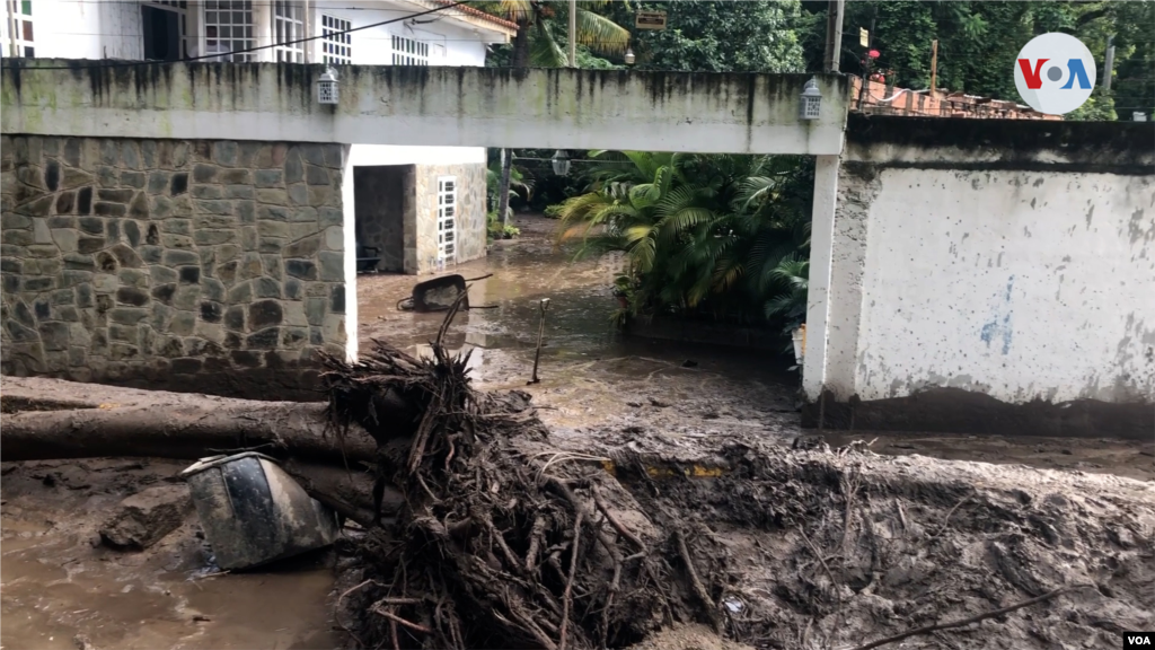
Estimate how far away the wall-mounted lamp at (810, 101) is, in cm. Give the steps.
Edges: (812, 78), (810, 120)
Actual size: about 37.2 cm
Apparent size = sqrt((812 - 810)^2 + (120 - 78)^2) = 42 px
Focal length: about 930 px
Distance from the camera = focal length * actual size / apparent size = 930 * 37.2 / 42 = 823.7 cm
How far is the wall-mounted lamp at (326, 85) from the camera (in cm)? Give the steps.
Edges: (327, 66), (327, 104)
Actual size: about 35.2 cm
Apparent size = 104 - 66 = 38 px
Distance from the camera = focal length * actual size / apparent size = 930 * 35.2 / 38 = 861.5 cm
